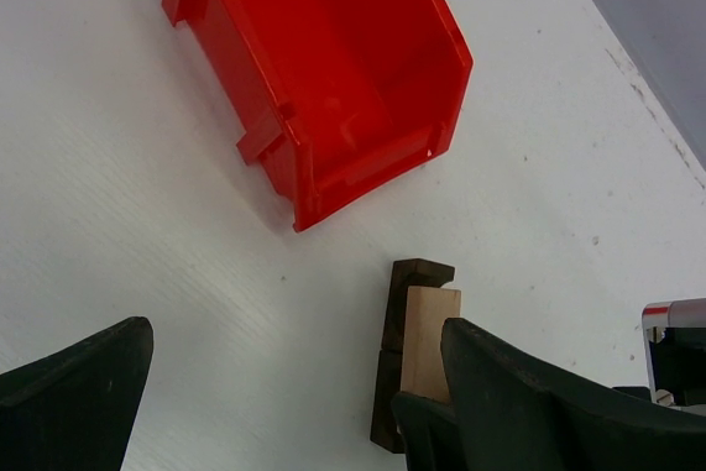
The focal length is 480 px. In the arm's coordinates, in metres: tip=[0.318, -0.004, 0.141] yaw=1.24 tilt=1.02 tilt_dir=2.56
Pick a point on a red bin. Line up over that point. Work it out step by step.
Red bin: at (344, 67)
Going straight down, the gripper lands at: (210, 342)
Gap right in the picture ~ 0.081 m
Gap up in the picture ~ 0.181 m
Picture right, in the arm's axes = (cos(yaw), sin(yaw)) = (cos(1.24), sin(1.24)) = (0.325, 0.946)
Picture up, in the arm's axes = (-sin(yaw), cos(yaw)) = (-0.946, 0.325)
Move = gap right * picture right + gap up * picture up = 0.081 * (0.325, 0.946) + 0.181 * (-0.946, 0.325) = (-0.145, 0.135) m
New position = tip + move = (0.318, -0.004) + (-0.145, 0.135) = (0.173, 0.131) m
Length of the move = sqrt((-0.145)**2 + 0.135**2) = 0.198 m
Lined up to begin with (within 0.02 m)? 0.198 >= 0.02, so no
